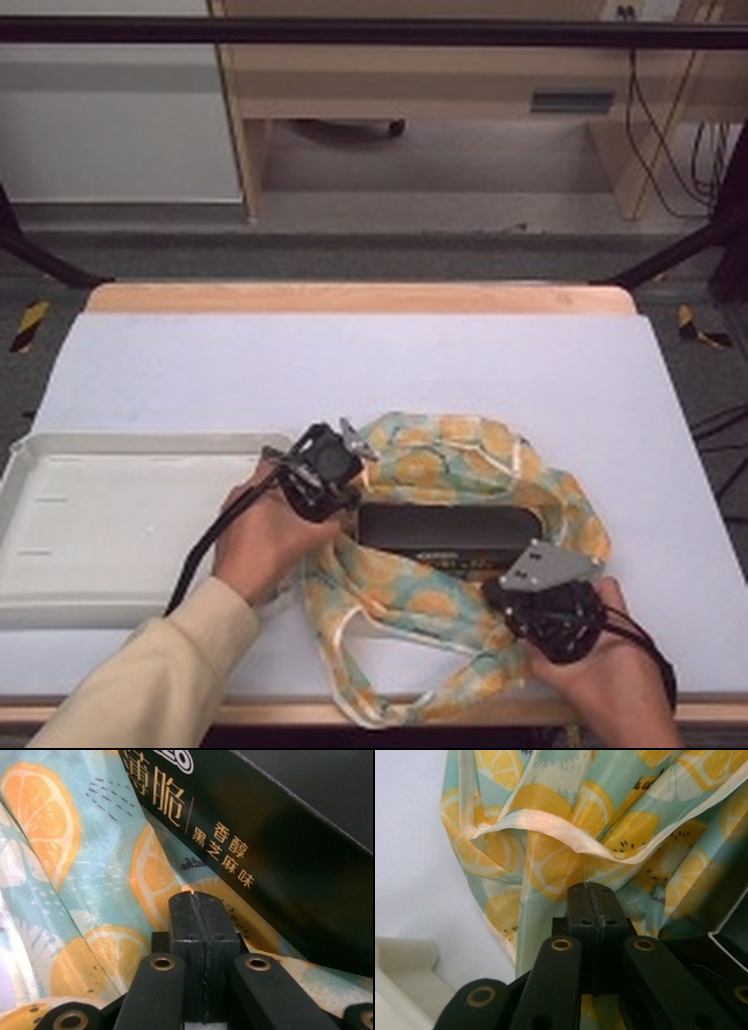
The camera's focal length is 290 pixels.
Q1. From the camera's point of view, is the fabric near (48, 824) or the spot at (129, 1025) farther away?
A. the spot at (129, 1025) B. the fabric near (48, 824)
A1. B

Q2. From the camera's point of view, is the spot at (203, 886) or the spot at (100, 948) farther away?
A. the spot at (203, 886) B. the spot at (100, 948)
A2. A

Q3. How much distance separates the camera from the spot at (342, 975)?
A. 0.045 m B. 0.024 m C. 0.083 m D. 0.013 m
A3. C

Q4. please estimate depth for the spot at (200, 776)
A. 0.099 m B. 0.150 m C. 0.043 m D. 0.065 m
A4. A

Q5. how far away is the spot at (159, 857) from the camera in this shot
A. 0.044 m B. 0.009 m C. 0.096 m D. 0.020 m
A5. C

